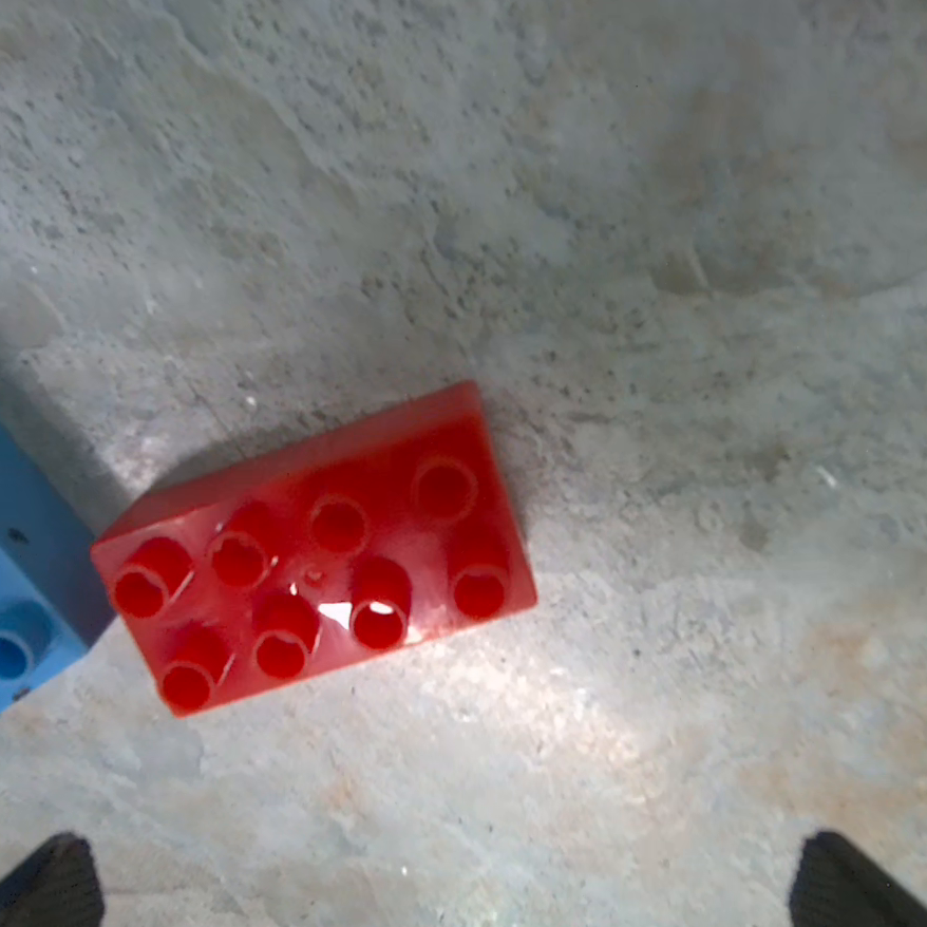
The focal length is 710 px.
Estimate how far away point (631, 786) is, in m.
0.15
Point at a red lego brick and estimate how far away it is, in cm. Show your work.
Pixel: (339, 551)
Endpoints: (123, 619), (506, 492)
Size in pixels = √((506 − 123)² + (619 − 492)²) = 404 px
True size ≈ 6.3 cm
Depth = focal length × true size ÷ size in pixels = 710 × 6.3 ÷ 404 = 11.1 cm
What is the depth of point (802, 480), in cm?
12.7
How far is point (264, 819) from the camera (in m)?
0.15
